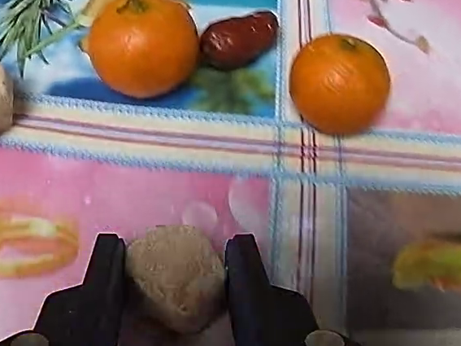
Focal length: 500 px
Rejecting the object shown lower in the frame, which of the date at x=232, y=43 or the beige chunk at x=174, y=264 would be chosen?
the date
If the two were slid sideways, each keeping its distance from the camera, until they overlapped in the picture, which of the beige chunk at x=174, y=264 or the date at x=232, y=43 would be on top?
the beige chunk
